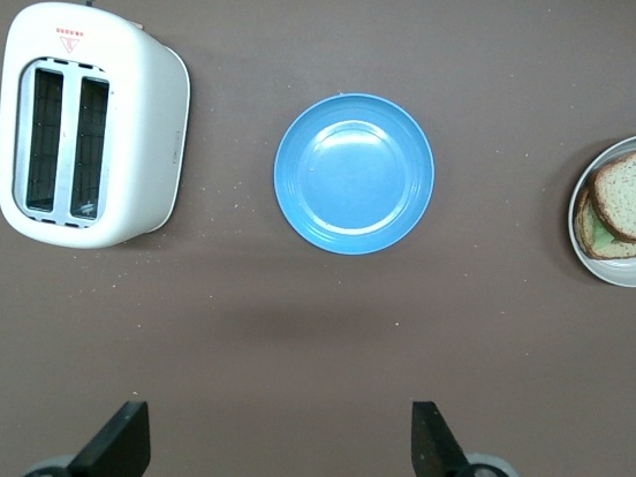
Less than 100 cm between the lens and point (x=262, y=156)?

yes

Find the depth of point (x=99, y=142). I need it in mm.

451 mm

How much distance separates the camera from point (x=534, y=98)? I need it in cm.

56.7 cm

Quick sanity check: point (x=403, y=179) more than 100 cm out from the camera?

no

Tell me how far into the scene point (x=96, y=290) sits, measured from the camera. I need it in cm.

59.5 cm

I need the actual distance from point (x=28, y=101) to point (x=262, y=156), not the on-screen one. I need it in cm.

25.8 cm

